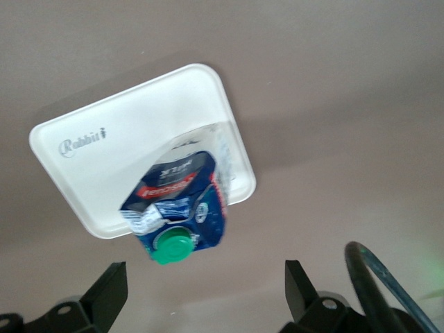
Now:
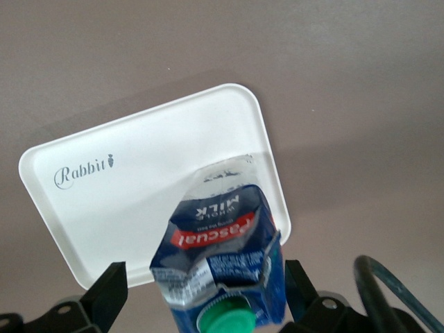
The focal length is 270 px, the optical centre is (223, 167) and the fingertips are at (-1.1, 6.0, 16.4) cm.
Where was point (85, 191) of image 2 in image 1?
[85, 158]
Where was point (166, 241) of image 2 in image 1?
[134, 194]
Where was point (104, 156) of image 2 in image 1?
[97, 129]
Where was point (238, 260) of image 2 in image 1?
[174, 203]
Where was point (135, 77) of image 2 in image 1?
[115, 61]
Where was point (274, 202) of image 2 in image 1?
[240, 163]
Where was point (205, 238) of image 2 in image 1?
[162, 191]
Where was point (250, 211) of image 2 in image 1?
[193, 171]
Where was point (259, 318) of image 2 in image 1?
[196, 241]
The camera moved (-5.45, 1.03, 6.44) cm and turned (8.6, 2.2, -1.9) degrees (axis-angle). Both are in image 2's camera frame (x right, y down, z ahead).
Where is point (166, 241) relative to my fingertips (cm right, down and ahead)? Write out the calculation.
Same point in image 1: (134, 194)
Lens distortion: small
Corrected for the turn = (134, 194) rotated by (-8.6, -2.2, 1.9) degrees = (118, 233)
Disparity in x = 118 - 166 = -48 px
Pixels from centre = 118 - 223 = -105 px
Depth = (focal length * move right - pixels from centre * move ahead) / disparity = (270 * (-5.45) - (-105) * 6.44) / (-48) = (-1471.5 - (-676.2)) / (-48) = -795.3 / (-48) = 16.6 cm
Right of the camera = (x - centre x) * depth / focal length = (166 - 223) * 16.6 / 270 = -3.5 cm
Down from the camera = (y - centre y) * depth / focal length = (241 - 167) * 16.6 / 270 = 4.5 cm
From the fingertips = (right, down, depth) - fingertips = (-3.5, 4.5, 16.6) - (-1.1, 6.0, 16.4) = (-2.4, -1.5, 0.2) cm
Is that point where the fingertips would close? maybe
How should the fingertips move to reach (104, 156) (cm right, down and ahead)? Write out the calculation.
Same point in image 1: (97, 129)
Lens distortion: small
Corrected for the turn = (97, 129) rotated by (-8.6, -2.2, 1.9) degrees = (86, 165)
Disparity in x = 86 - 104 = -18 px
Pixels from centre = 86 - 223 = -137 px
Depth = (focal length * move right - pixels from centre * move ahead) / disparity = (270 * (-5.45) - (-137) * 6.44) / (-18) = (-1471.5 - (-882.28)) / (-18) = -589.22 / (-18) = 32.7 cm
Right of the camera: about -14.6 cm
Down from the camera: about -1.4 cm
From the fingertips = (right, down, depth) - fingertips = (-14.6, -1.4, 32.7) - (-1.1, 6.0, 16.4) = (-13.5, -7.4, 16.3) cm
Is that point where the fingertips would close? no
